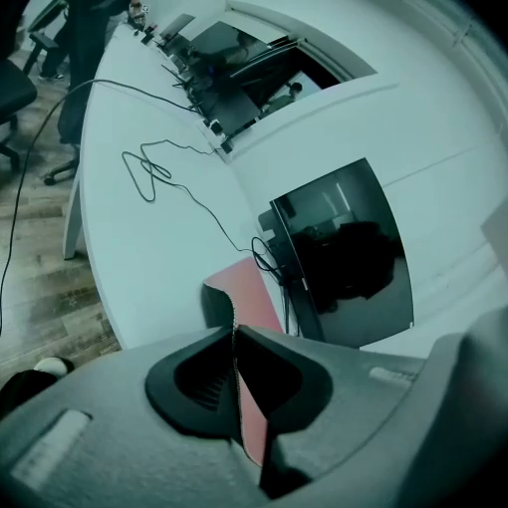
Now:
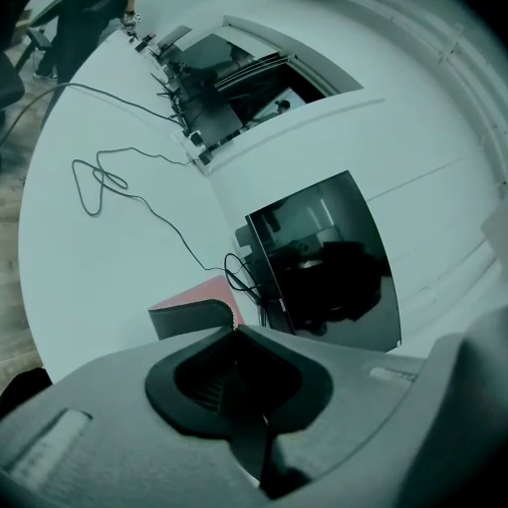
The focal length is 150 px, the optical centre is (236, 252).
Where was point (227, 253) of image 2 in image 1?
[253, 237]
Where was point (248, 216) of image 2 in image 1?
[272, 201]
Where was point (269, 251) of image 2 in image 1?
[290, 234]
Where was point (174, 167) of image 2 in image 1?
[202, 157]
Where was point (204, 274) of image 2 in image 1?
[237, 255]
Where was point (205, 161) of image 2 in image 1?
[227, 150]
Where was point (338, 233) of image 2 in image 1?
[354, 218]
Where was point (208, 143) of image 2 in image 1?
[227, 132]
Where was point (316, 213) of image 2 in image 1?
[332, 199]
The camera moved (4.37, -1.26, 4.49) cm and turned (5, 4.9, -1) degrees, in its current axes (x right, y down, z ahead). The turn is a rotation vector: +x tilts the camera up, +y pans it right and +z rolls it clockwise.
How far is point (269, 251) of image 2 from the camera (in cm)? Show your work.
Same point in image 1: (290, 234)
Lens distortion: small
Corrected for the turn = (290, 234) rotated by (-5, -4.9, 1) degrees = (276, 248)
Disparity in x = 276 - 269 = 7 px, too small to triangulate
Estimated depth ~ 46.8 cm
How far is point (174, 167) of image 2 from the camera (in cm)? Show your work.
Same point in image 1: (202, 157)
Lens distortion: too large to triangulate
Estimated depth ~ 40.8 cm
